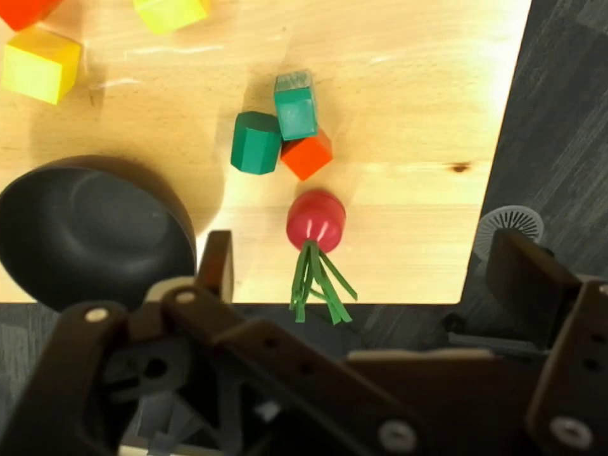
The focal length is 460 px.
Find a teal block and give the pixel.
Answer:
(296,108)

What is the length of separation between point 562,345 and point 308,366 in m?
0.050

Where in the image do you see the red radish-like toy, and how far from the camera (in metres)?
(315, 218), 0.409 metres

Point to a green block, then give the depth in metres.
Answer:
[256,144], 0.378 metres

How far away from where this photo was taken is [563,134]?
127.3 cm

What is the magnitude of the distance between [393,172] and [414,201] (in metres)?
0.036

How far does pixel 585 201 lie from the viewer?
137.0cm

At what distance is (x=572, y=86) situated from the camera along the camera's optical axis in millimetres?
1207

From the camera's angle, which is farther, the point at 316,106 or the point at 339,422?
the point at 316,106

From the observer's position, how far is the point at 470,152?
0.405 metres

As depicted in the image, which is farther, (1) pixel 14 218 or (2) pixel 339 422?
(1) pixel 14 218

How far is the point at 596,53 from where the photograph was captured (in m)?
1.166

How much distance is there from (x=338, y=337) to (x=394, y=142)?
4.124 feet

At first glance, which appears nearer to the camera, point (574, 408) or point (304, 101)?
point (574, 408)

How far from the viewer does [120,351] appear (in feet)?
0.311

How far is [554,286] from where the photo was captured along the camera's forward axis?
0.129m

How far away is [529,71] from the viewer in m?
1.189

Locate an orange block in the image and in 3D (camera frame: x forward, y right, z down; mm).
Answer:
(307,153), at (387, 3, -62)

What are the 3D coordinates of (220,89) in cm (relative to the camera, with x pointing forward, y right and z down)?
(38.2, -6.9, -11.4)

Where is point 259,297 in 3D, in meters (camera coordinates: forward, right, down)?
(0.503, -0.048, 0.076)
